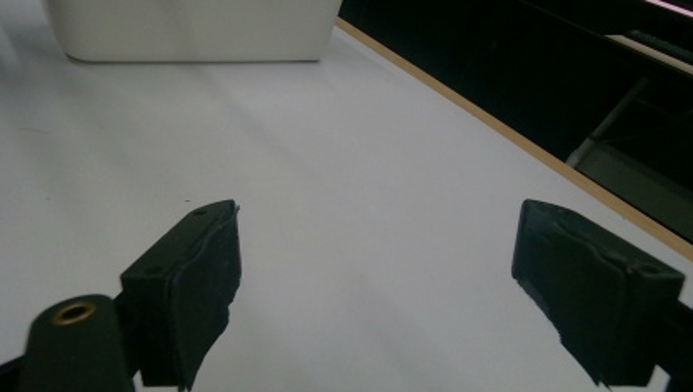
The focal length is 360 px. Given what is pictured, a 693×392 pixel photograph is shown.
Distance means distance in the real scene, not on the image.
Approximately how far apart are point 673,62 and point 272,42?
1.277m

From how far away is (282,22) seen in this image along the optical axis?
14.61 inches

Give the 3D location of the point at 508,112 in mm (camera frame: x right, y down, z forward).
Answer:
(757, -388, 1689)

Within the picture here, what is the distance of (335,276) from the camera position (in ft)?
0.692

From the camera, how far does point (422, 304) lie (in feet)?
0.701

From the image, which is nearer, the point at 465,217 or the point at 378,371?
the point at 378,371

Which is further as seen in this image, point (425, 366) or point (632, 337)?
point (425, 366)

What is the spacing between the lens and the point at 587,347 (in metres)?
0.072

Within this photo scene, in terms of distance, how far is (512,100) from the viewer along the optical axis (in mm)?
1660

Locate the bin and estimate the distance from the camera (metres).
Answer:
(192,30), 0.324 metres

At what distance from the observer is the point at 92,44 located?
0.937 feet

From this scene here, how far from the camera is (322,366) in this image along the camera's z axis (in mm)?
169

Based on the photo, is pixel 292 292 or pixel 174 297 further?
pixel 292 292

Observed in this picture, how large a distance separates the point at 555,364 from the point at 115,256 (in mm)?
248

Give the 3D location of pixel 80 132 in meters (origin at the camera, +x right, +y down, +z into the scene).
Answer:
(-0.174, -0.042, 0.235)

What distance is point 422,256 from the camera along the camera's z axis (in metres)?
0.245

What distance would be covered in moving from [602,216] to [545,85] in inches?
56.67

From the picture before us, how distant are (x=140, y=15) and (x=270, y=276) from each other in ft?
0.810
